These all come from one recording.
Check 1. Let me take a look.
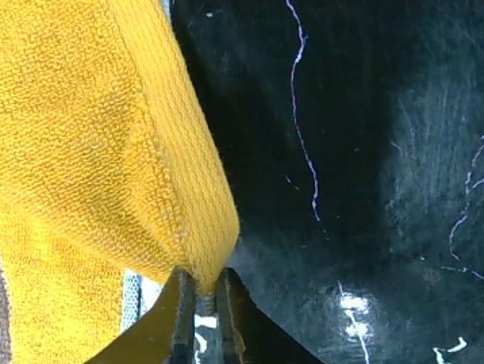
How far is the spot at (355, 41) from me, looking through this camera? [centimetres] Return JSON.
{"answer_cm": 15.7}

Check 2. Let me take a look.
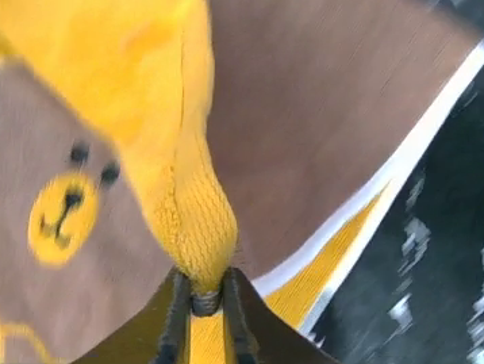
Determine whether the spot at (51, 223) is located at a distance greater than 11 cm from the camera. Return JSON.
{"answer": true}

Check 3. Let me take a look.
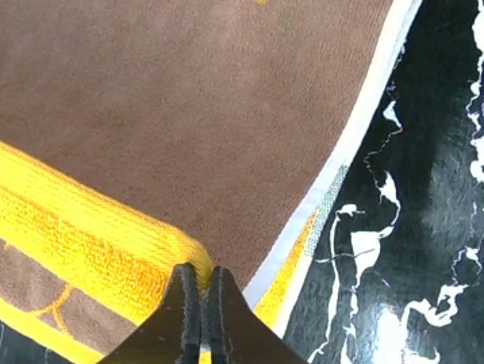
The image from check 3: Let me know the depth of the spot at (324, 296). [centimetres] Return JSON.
{"answer_cm": 25.8}

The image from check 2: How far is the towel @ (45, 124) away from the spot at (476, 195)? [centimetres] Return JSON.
{"answer_cm": 20.4}

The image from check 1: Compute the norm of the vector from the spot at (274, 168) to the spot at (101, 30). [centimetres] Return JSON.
{"answer_cm": 6.6}

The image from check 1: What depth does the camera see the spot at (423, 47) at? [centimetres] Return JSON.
{"answer_cm": 15.5}

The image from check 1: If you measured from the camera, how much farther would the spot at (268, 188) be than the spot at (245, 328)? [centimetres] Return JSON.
{"answer_cm": 7.2}

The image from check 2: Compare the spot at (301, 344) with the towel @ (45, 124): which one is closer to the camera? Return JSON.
{"answer": "spot at (301, 344)"}

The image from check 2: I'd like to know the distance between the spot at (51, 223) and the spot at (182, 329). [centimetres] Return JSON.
{"answer_cm": 16.9}

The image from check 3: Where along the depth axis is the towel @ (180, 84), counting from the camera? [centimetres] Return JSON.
{"answer_cm": 24.6}

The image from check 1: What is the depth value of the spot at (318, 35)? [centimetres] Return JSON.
{"answer_cm": 15.8}

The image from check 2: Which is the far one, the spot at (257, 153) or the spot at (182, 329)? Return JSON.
{"answer": "spot at (257, 153)"}

